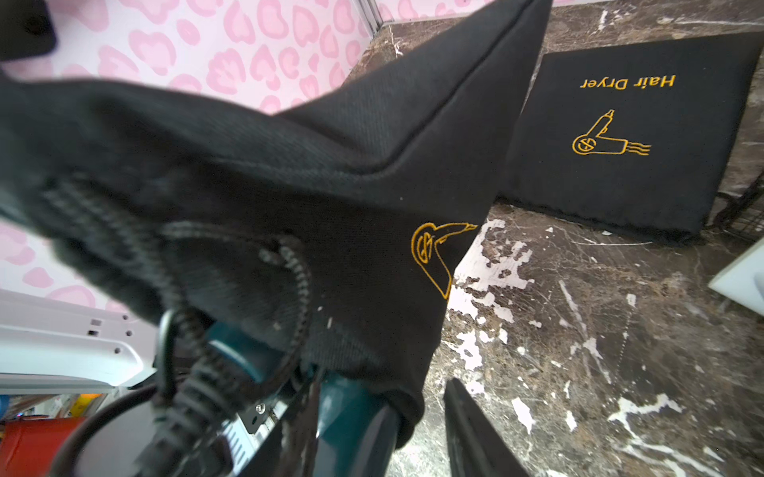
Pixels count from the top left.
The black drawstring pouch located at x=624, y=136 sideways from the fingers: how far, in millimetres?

286 millimetres to the right

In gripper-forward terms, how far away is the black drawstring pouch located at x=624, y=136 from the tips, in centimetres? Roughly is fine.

27 centimetres

